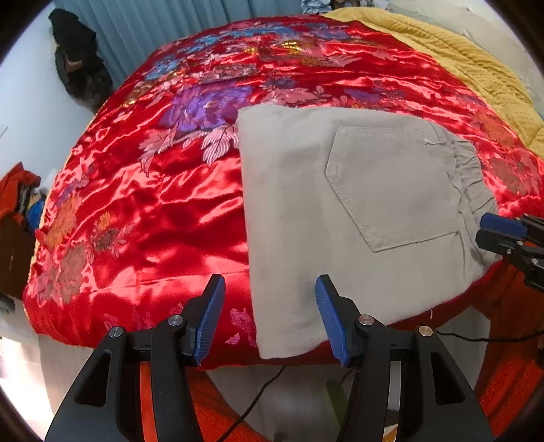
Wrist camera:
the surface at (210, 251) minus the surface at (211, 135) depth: -8.6 cm
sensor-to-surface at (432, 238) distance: 14.7 cm
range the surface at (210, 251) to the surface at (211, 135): 17.1 cm
